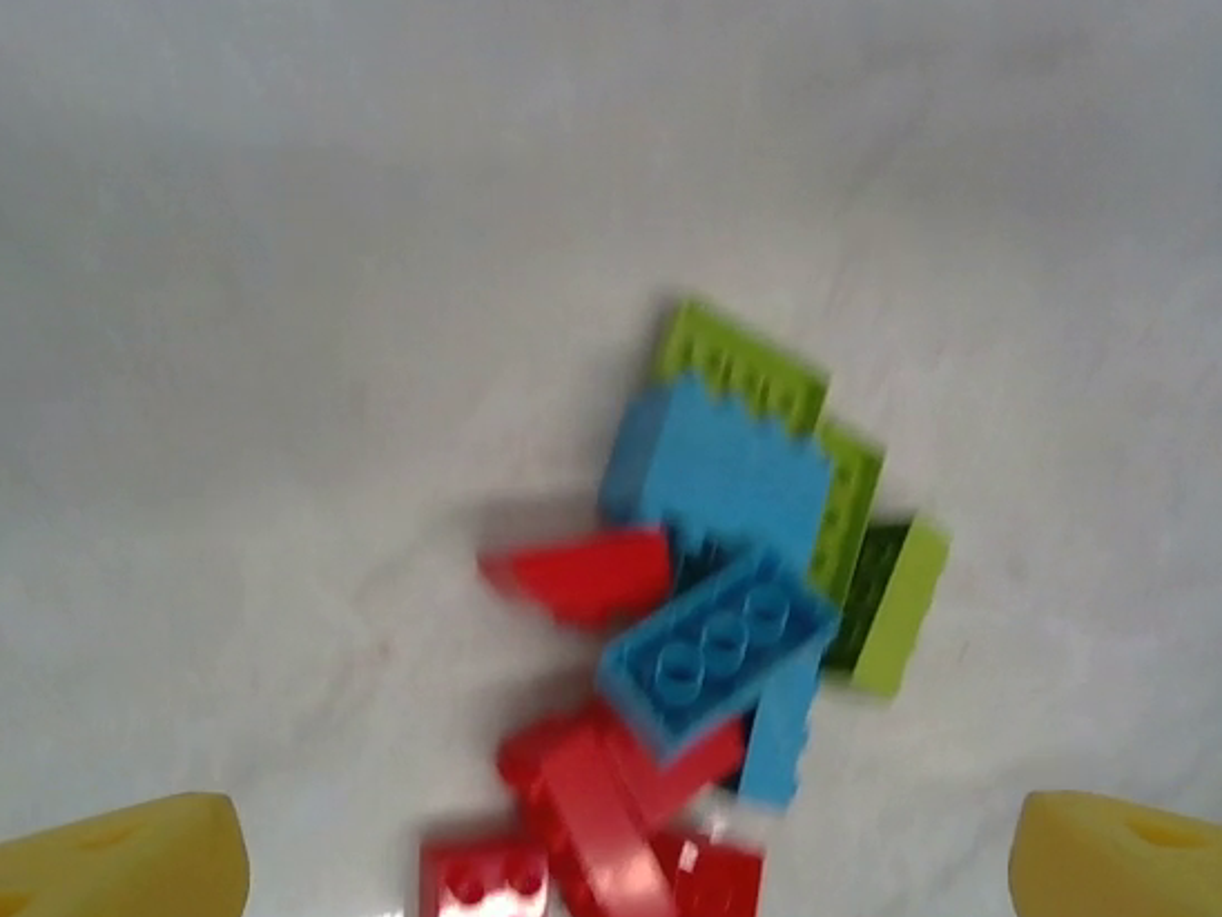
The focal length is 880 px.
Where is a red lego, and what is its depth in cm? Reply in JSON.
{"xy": [482, 884], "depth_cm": 23.3}
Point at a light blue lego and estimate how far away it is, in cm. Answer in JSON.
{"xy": [750, 628], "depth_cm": 24.8}
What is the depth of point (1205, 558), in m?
0.427
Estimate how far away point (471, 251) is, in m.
0.270
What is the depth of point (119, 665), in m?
0.219
